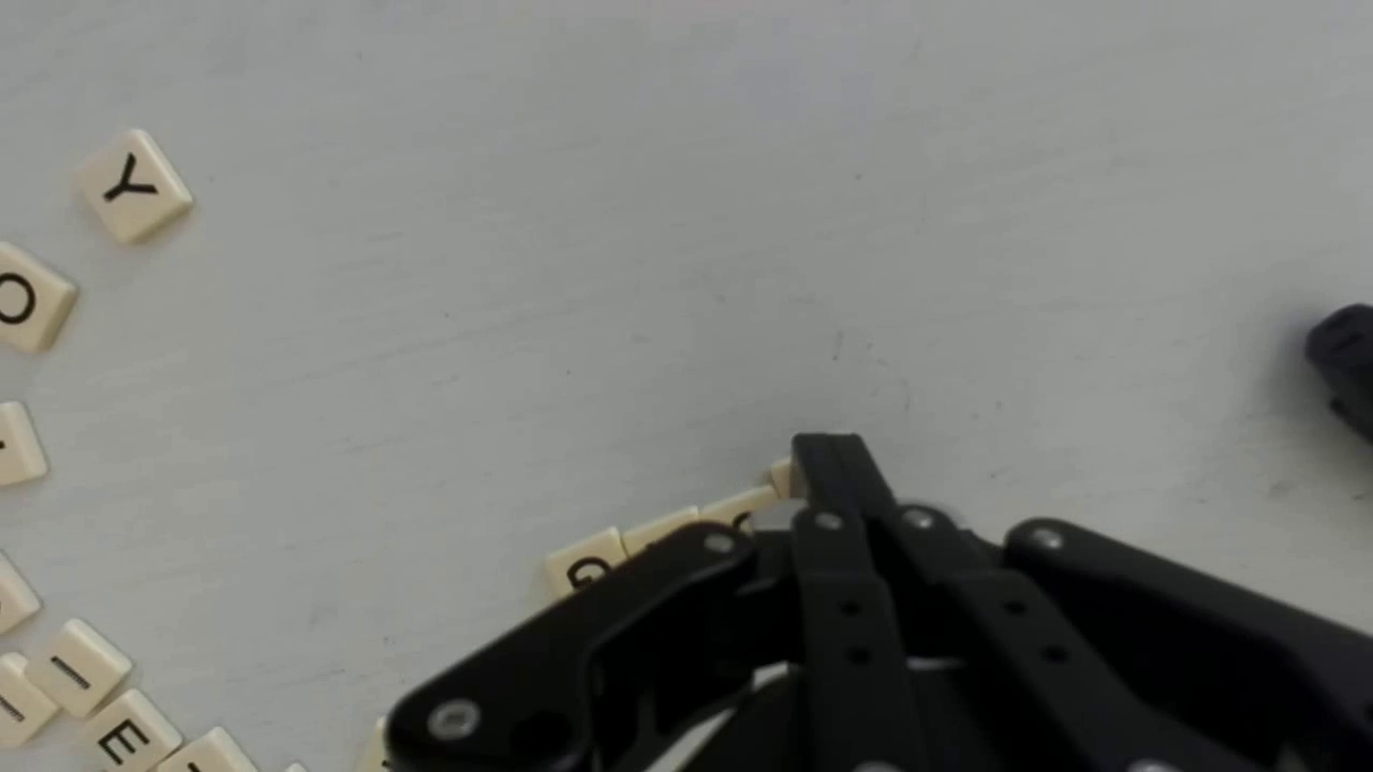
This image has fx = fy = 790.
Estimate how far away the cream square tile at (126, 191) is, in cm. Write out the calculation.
True size ≈ 2.0 cm
Edges: (98, 212), (169, 162)
Apparent size = √((169 - 98)² + (212 - 162)²) = 87 px
Depth = focal length · true size / apparent size = 790 · 2.0 / 87 = 18.2 cm
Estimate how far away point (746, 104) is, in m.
0.170
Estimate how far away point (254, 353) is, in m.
0.182
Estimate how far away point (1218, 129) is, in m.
0.167
